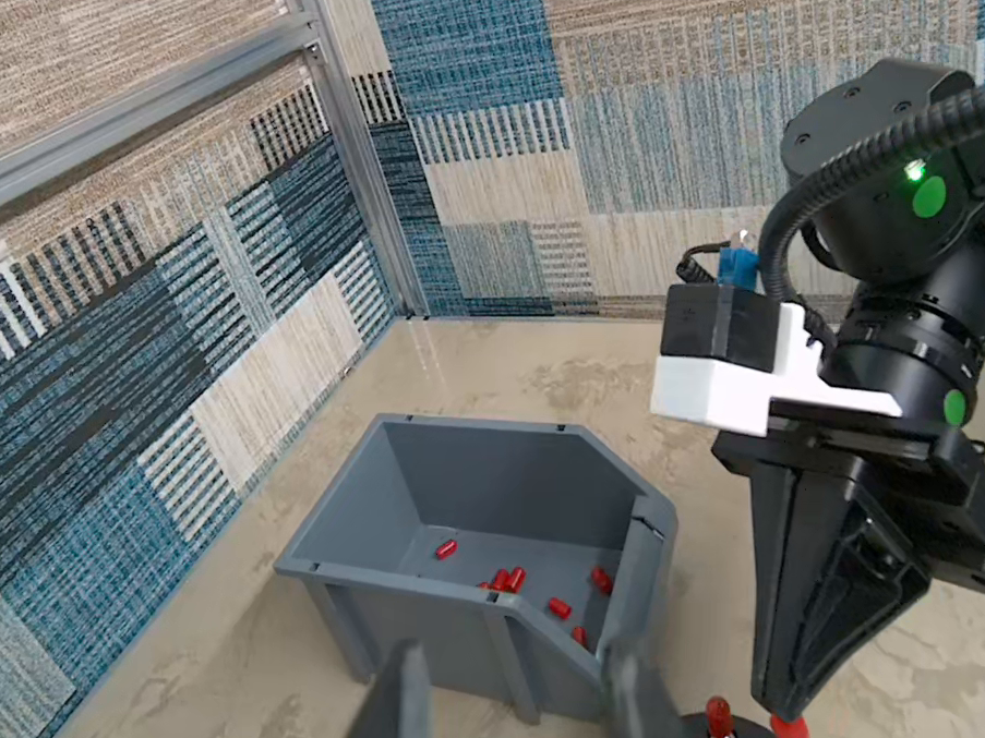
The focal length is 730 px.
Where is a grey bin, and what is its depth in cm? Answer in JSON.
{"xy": [530, 495], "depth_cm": 60.5}
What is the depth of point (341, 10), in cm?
87.6
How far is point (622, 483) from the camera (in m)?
0.555
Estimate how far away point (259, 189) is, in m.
0.831
